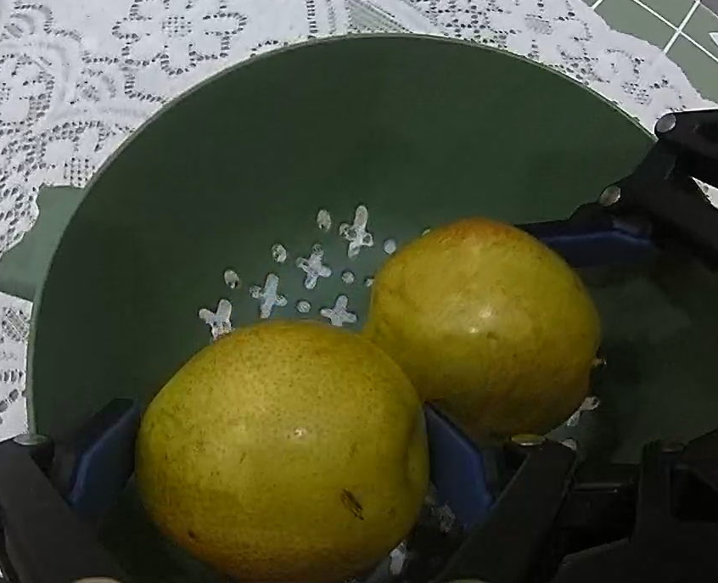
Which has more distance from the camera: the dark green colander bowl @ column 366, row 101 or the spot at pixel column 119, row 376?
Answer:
The dark green colander bowl @ column 366, row 101.
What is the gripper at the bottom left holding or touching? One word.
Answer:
Fruit
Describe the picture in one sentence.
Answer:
Two yellow-green fruits sit in a dark green bowl with holes in it, on a white lace cloth, with black and blue gripper jaws around them.
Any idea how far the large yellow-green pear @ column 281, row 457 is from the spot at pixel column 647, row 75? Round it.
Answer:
Just about 0.30 m.
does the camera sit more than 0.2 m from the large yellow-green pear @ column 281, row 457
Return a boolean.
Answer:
False
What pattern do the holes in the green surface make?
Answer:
The holes are a mix of cross shapes and small round or oval dots.
